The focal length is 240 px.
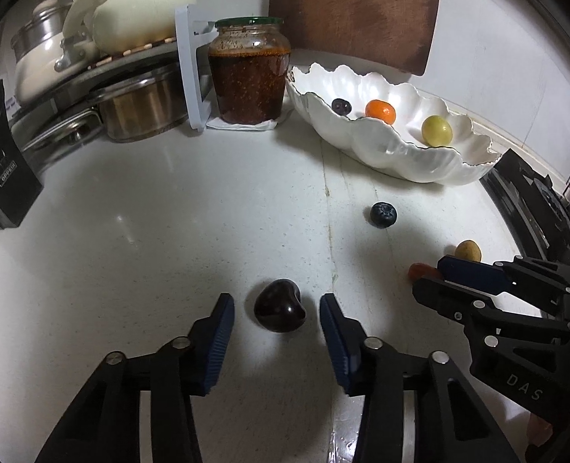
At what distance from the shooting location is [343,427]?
8.9cm

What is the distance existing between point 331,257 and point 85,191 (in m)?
0.27

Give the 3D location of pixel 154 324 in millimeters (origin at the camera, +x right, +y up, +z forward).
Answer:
(-80, -57, 120)

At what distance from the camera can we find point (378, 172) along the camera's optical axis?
9.07 inches

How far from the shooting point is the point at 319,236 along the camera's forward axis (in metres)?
0.17

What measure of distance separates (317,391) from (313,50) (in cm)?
41.8

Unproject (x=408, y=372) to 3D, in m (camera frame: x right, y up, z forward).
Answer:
(0.043, -0.048, 0.061)

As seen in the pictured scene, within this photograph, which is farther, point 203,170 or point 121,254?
point 203,170

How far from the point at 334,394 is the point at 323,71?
385mm

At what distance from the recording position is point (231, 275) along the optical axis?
147 mm

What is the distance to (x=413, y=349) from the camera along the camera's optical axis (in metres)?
0.12

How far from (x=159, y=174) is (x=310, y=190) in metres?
0.15

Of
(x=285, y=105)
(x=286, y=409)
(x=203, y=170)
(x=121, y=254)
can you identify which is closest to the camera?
(x=286, y=409)

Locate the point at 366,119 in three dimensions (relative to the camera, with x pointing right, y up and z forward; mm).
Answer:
(62, 85, 154)

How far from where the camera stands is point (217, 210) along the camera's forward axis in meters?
0.18

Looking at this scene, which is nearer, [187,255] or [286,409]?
[286,409]

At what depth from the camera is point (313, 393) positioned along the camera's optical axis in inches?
4.04

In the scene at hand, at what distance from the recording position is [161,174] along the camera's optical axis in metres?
0.21

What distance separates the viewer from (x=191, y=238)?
163 mm

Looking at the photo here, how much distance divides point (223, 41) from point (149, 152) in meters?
0.16

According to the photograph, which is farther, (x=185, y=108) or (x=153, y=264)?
(x=185, y=108)

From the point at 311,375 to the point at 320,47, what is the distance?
40.9 cm

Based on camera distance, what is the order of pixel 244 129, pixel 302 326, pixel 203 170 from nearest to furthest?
pixel 302 326 < pixel 203 170 < pixel 244 129
